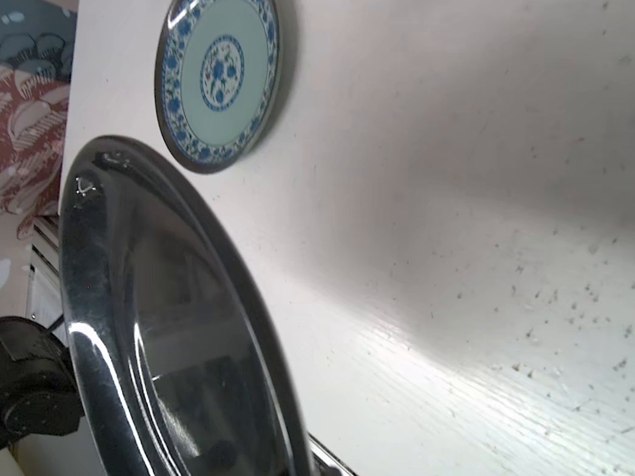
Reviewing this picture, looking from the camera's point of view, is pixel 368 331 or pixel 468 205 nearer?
pixel 468 205

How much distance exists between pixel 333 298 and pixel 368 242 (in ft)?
0.144

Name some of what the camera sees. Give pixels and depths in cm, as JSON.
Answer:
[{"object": "glossy black plate", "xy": [170, 369], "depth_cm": 14.9}, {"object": "teal floral plate", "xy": [220, 64], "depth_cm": 33.1}]

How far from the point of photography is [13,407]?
0.967 feet

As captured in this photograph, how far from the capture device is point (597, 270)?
0.606 feet

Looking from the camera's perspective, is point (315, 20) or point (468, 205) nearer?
point (468, 205)

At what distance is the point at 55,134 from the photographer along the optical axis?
579 millimetres

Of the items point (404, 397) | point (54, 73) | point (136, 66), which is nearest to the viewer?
point (404, 397)

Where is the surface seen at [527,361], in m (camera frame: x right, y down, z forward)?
(0.103, 0.057, 0.201)

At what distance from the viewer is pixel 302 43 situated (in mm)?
284

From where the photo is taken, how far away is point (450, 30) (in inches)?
8.79

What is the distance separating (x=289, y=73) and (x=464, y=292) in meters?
0.182

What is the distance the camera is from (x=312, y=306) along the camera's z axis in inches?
11.06

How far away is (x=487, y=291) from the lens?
21.3 cm

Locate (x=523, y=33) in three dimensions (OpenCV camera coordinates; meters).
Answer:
(0.099, -0.092, 0.203)

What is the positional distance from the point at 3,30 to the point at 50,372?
422mm

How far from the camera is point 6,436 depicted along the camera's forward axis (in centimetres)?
30.5

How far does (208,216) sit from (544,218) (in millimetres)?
171
